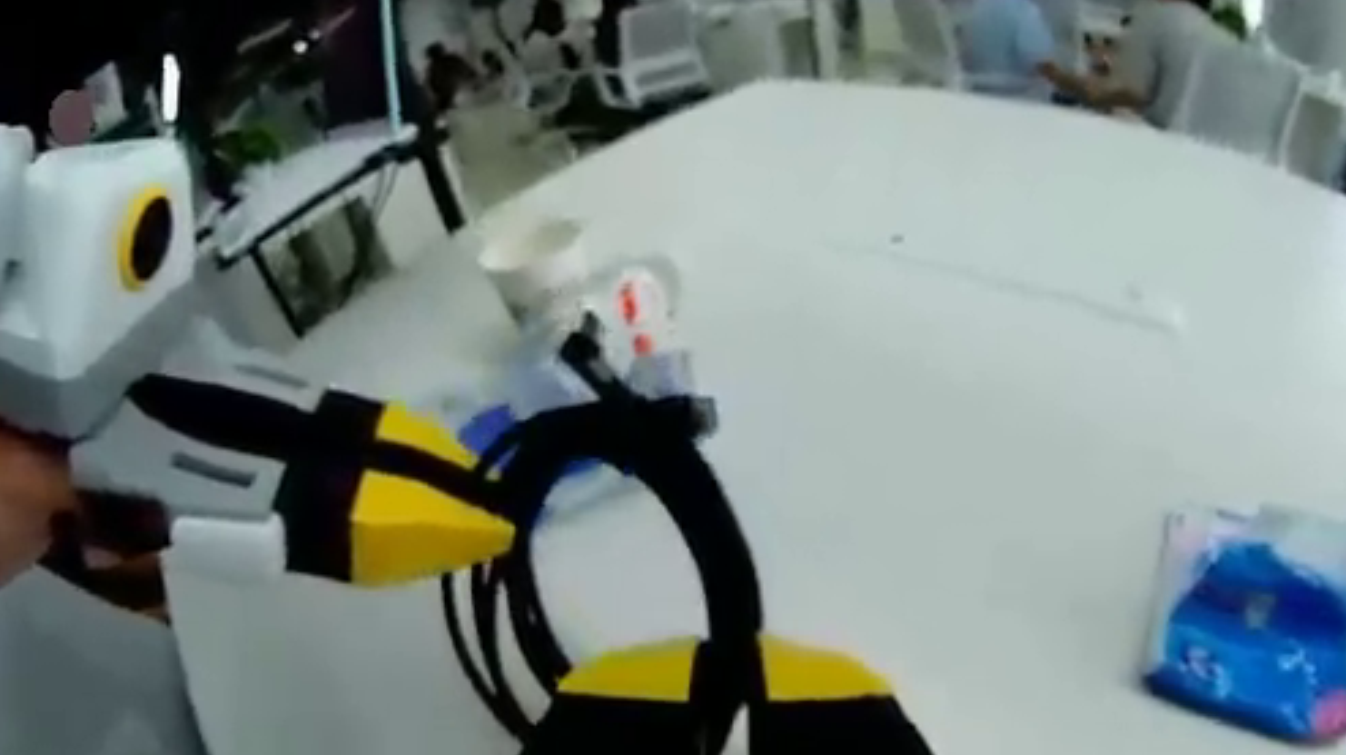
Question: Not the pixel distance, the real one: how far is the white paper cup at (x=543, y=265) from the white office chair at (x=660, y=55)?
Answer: About 302.6 cm.

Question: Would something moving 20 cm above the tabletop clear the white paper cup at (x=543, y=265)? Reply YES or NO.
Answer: YES.

